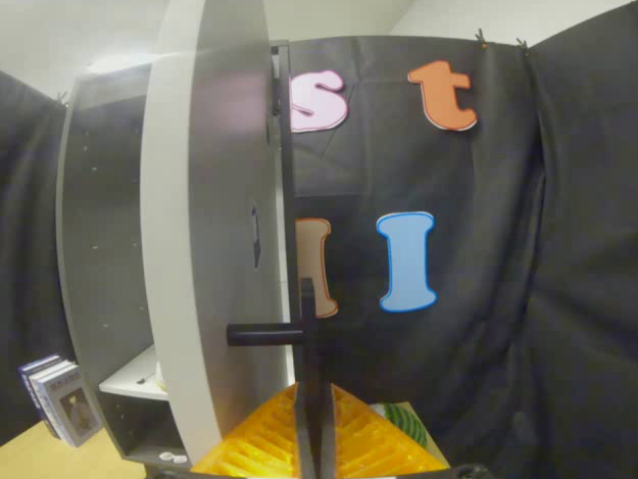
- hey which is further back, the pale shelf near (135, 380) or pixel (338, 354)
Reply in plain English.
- That would be pixel (338, 354).
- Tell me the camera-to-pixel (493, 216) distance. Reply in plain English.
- Pixel (493, 216) sits about 822mm away.
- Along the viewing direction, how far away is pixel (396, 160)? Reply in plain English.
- Its depth is about 851mm.
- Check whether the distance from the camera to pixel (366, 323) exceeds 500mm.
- Yes
